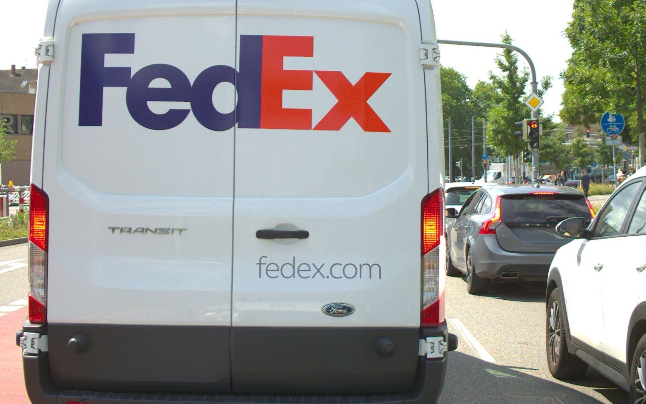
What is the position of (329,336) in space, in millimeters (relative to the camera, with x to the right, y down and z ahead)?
(38, 608, 5094)

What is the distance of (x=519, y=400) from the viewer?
8077 millimetres

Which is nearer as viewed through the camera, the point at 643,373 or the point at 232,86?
the point at 232,86

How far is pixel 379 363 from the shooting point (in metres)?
5.07

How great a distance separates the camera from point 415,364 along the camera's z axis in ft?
16.7

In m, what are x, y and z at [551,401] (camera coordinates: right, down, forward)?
(1.63, 1.42, 8.12)

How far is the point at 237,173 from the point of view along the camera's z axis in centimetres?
518

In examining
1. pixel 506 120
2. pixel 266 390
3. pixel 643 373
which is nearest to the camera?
pixel 266 390

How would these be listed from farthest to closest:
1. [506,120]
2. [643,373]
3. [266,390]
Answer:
[506,120]
[643,373]
[266,390]

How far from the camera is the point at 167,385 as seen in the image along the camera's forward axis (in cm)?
511

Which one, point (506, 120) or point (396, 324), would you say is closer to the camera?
point (396, 324)

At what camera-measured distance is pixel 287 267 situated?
513 centimetres

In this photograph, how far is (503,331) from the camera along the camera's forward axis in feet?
38.1

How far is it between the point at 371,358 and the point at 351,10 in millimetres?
1567

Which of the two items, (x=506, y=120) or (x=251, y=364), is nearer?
(x=251, y=364)

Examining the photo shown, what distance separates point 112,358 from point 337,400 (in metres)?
1.02

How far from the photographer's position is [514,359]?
9.92 metres

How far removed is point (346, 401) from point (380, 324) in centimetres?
37

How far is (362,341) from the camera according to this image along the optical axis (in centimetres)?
513

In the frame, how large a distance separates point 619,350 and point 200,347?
310 centimetres

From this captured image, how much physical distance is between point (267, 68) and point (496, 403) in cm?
373

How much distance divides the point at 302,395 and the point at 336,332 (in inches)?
12.4

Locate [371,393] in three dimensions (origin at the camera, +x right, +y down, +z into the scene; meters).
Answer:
(0.23, 0.87, 5.16)
